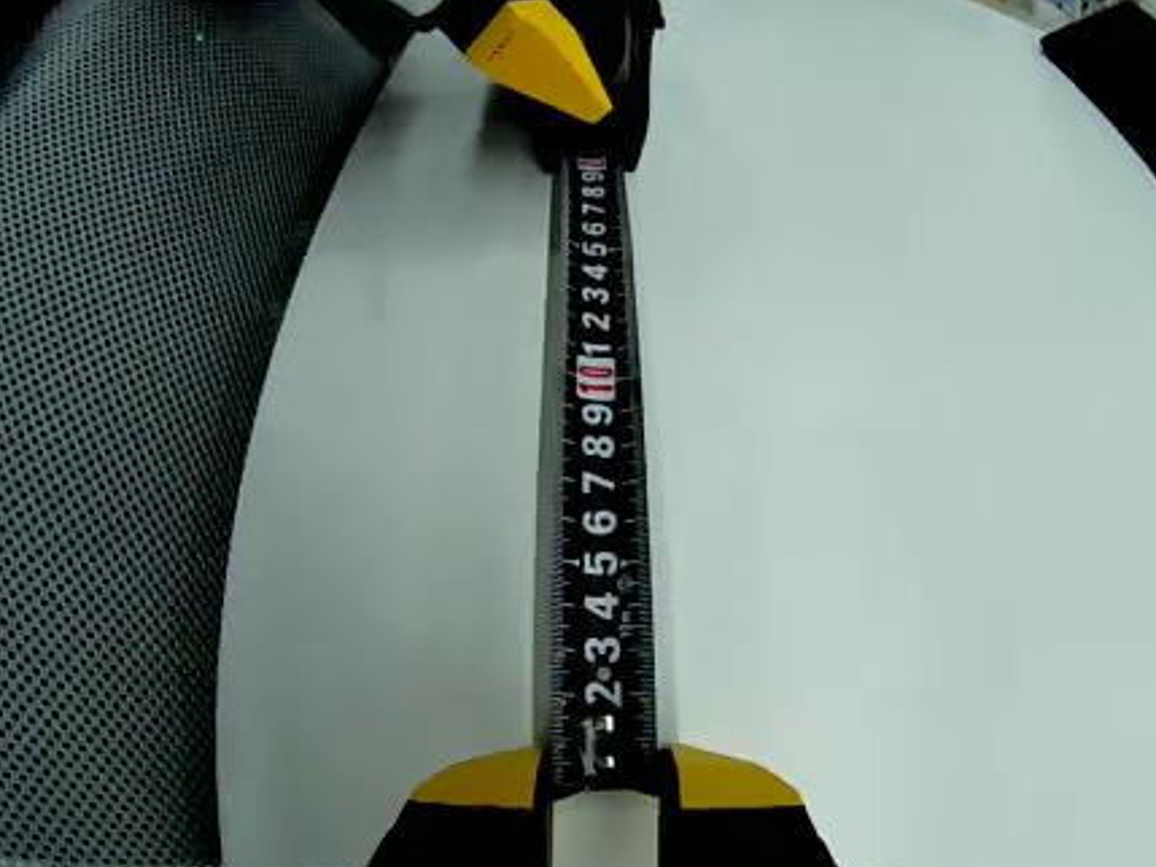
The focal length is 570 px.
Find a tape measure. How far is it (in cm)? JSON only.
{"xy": [596, 561], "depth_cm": 12.1}
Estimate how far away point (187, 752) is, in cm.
12.6
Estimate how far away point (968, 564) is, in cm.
14.0
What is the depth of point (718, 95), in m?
0.22
